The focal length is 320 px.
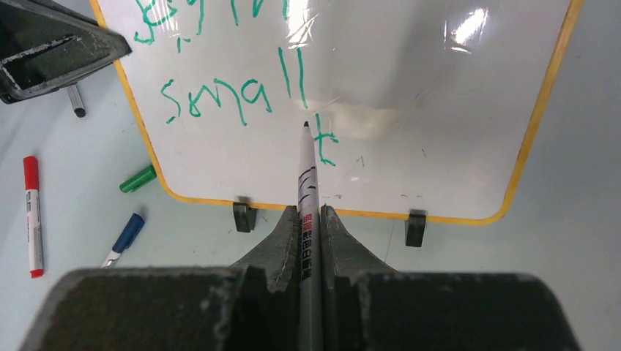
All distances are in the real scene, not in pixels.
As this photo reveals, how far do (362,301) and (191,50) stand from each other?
23.7cm

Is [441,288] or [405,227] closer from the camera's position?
[441,288]

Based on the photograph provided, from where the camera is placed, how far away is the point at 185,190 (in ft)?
0.987

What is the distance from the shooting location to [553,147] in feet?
0.906

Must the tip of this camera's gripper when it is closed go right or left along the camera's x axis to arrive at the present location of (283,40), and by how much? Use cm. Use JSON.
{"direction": "left", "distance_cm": 2.0}

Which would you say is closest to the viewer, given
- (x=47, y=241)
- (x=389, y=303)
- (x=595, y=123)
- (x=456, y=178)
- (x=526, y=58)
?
(x=389, y=303)

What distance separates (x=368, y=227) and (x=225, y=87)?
6.76 inches

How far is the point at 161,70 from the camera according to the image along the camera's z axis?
0.237 metres

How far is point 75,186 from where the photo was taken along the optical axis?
35.9cm

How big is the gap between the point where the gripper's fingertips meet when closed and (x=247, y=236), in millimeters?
178

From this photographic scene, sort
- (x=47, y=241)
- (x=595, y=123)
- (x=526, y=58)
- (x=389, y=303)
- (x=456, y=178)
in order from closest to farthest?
(x=389, y=303), (x=526, y=58), (x=456, y=178), (x=595, y=123), (x=47, y=241)

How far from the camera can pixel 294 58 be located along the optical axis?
0.217 m

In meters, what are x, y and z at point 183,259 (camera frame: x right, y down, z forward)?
(-0.131, 0.083, 0.316)

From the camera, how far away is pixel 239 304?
32 millimetres

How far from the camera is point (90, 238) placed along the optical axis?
340mm

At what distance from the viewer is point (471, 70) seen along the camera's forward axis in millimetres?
203

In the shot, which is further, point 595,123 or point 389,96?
point 595,123

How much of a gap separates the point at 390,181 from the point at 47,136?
0.413m

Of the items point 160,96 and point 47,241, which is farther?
point 47,241

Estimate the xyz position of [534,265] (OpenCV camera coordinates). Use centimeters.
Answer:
(18.4, 7.4, 25.9)

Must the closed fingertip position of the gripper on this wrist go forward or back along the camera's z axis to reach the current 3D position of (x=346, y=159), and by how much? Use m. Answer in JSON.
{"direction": "forward", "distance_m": 0.107}

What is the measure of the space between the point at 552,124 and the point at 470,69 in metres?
0.139

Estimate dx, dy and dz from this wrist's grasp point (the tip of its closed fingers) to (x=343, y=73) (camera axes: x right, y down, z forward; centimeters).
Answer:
(2.1, -8.9, 6.9)

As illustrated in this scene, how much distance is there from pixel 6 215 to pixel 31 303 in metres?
0.112

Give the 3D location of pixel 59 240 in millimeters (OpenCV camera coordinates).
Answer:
(-282, 70, 346)

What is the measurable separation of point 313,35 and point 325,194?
0.428 ft

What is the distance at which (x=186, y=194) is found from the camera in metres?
0.304
